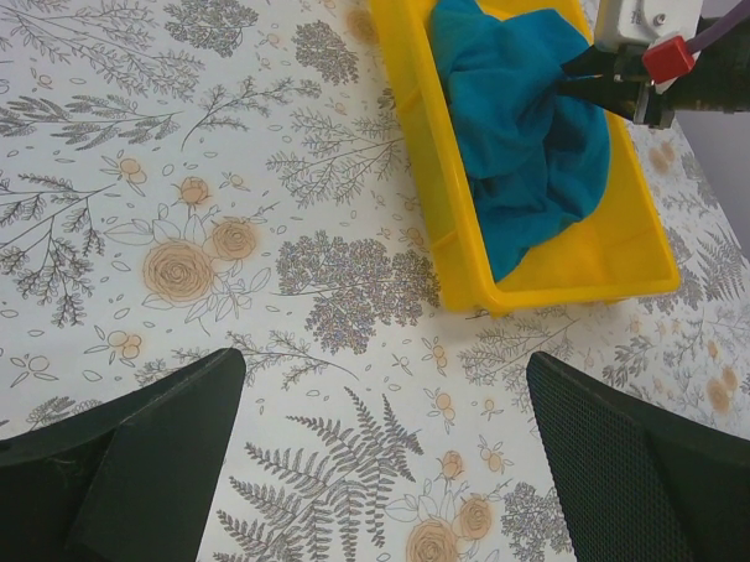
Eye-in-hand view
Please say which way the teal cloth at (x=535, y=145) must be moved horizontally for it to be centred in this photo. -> Left
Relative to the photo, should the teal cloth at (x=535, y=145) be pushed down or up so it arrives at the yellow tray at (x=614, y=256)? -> Down
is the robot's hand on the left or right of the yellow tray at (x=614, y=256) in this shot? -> Left
